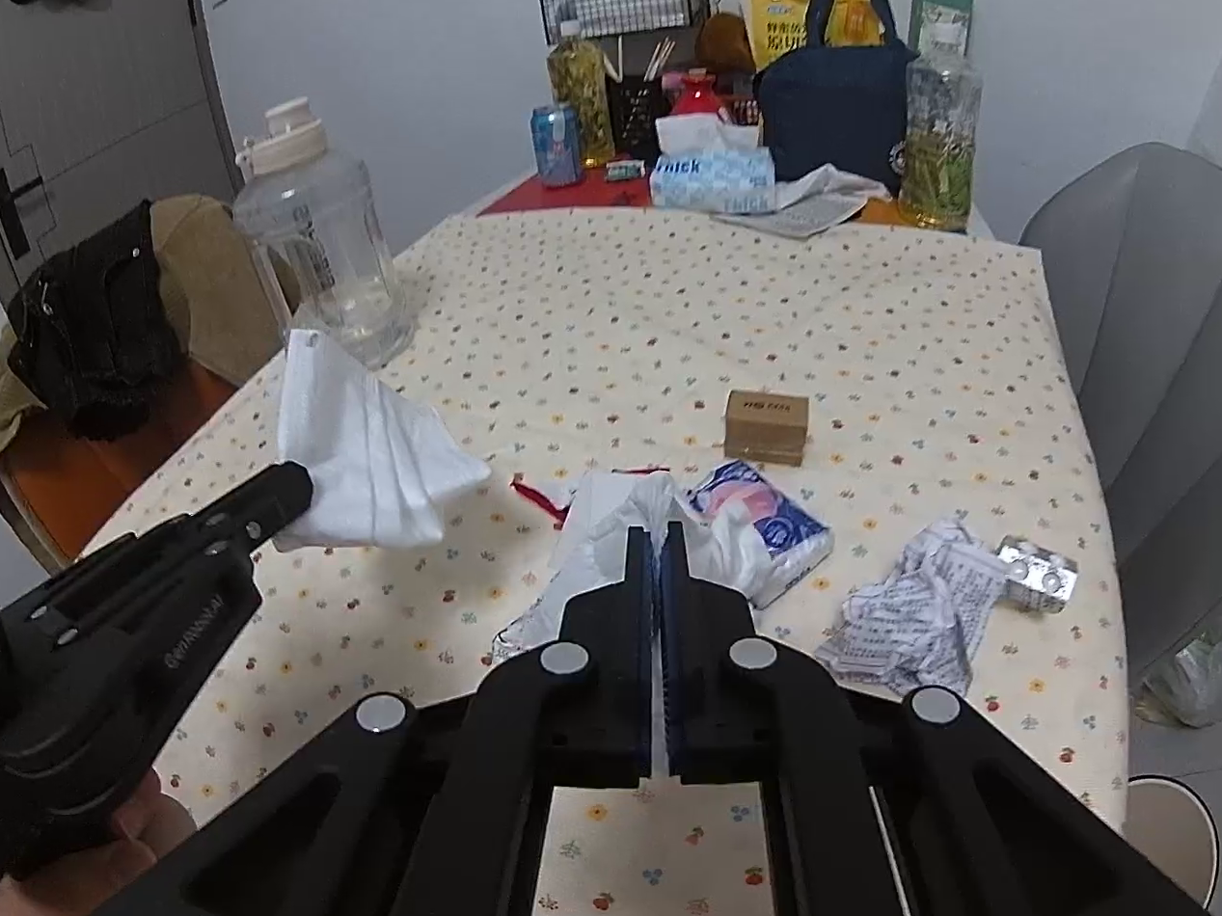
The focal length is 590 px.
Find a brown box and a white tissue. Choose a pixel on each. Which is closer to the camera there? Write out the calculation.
Brown box: at (767, 428), depth ≈ 32.0 cm
White tissue: at (381, 455), depth ≈ 22.2 cm
Compare the depths: 22.2 < 32.0
Answer: white tissue
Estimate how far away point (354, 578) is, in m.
0.288
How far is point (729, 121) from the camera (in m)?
0.693
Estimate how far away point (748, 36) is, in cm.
81.3
